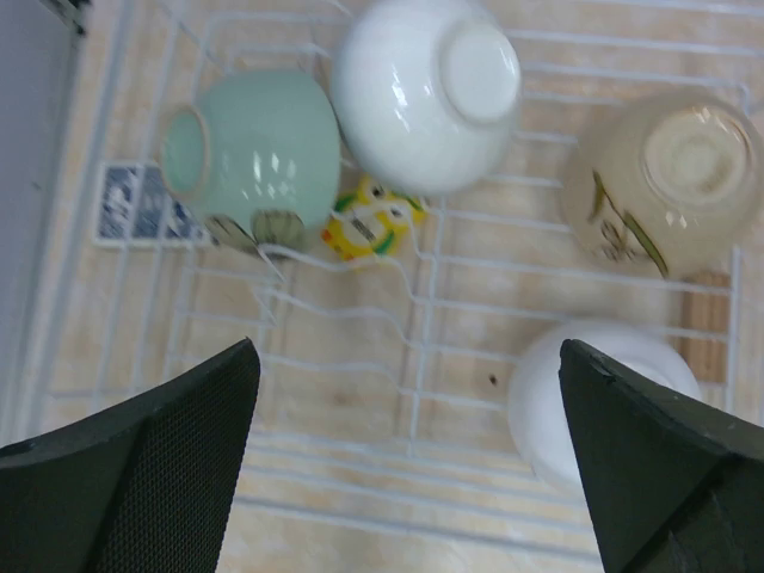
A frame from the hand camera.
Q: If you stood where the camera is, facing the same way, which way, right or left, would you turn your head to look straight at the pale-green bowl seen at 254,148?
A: left
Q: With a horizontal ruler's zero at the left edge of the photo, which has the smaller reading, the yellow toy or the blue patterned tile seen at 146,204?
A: the blue patterned tile
